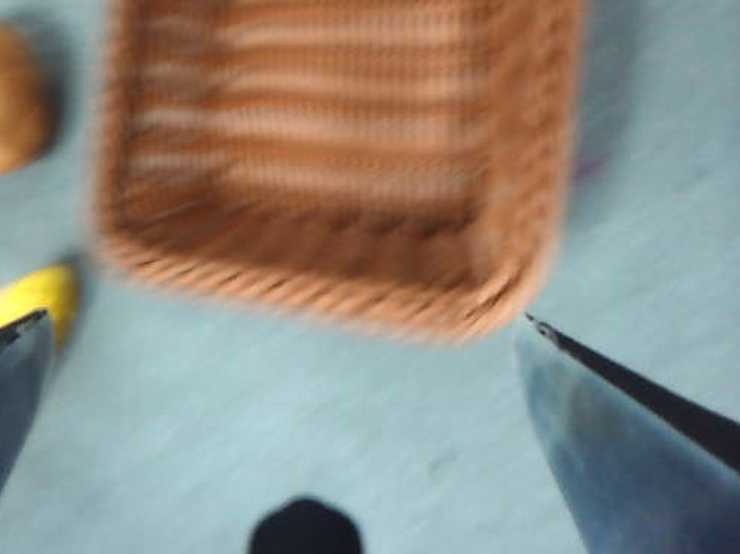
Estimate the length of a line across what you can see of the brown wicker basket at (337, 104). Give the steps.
Actual size ≈ 18.5 cm
Edges: (110, 51), (573, 98)
Size in the image = √((573 - 110)² + (98 - 51)²) = 465 px
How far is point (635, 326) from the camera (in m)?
0.26
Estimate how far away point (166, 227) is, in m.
0.30
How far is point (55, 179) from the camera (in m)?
0.38
